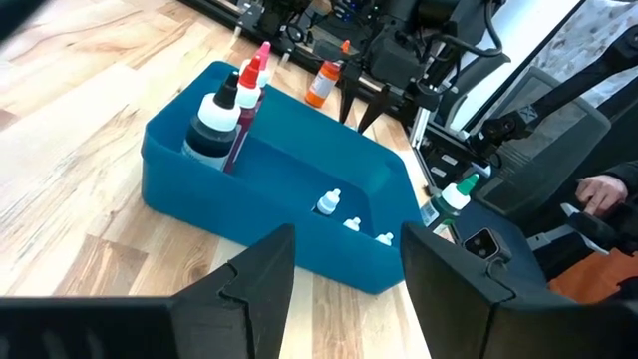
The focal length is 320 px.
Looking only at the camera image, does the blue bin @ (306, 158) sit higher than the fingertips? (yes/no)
Yes
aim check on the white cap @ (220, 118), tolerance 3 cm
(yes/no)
No
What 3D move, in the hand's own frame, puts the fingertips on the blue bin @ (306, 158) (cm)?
left by 3.1, then down by 5.9, then forward by 31.1
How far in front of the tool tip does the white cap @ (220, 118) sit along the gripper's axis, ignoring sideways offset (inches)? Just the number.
5.2
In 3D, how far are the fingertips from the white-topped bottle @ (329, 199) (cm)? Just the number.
20.5
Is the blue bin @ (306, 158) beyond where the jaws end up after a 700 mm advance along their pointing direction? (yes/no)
No
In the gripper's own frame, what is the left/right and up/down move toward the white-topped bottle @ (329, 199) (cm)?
left by 0.3, then down by 6.8
